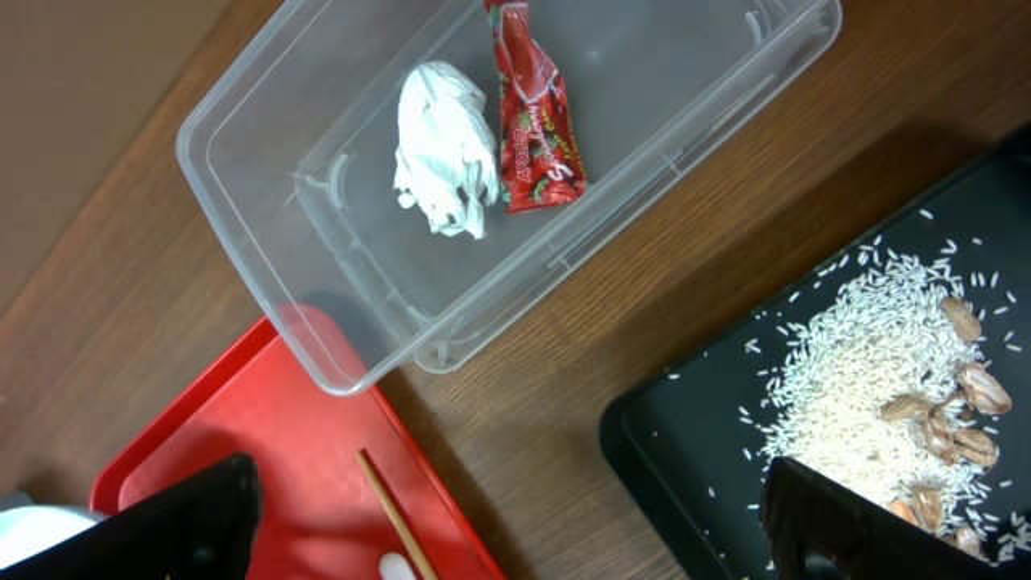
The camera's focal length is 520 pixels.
**Question:** how long is the thing, the white tissue @ (445, 147)
Use a full sentence.
**Answer:** Lengthwise, the white tissue @ (445, 147) comes in at around 3.9 in.

**Question:** Before I do anything, I need to know how wide the white tissue @ (445, 147) is. Use a full sentence.
**Answer:** A grasp on the white tissue @ (445, 147) requires a jaw opening of about 2.4 in.

**Question:** Give the 3D distance separating the black tray @ (674, 434) and the white tissue @ (445, 147). Use a full sentence.
**Answer:** Going straight from the black tray @ (674, 434) to the white tissue @ (445, 147) covers 8.6 in.

**Question:** depth of the red wrapper @ (542, 166)
Use a full sentence.
**Answer:** The red wrapper @ (542, 166) lies at roughly 11.8 in from the camera.

